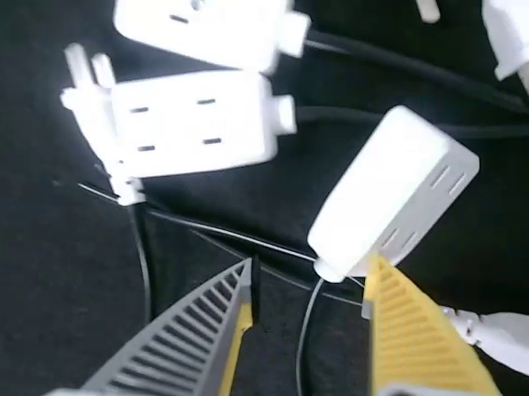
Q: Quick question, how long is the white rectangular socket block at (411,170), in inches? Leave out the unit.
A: 2.0
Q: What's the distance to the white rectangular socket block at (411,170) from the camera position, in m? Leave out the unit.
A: 0.109
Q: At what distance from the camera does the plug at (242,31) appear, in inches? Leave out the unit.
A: 4.9
